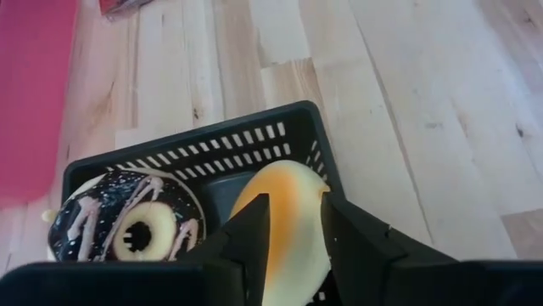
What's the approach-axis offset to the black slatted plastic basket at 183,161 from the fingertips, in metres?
Roughly 0.066 metres.
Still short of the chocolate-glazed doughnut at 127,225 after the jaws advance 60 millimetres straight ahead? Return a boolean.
false
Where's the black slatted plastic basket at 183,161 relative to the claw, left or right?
Left, judging by the image.
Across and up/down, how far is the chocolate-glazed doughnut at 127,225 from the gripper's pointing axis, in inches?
Move the gripper 3.4 inches left and 1.1 inches down.
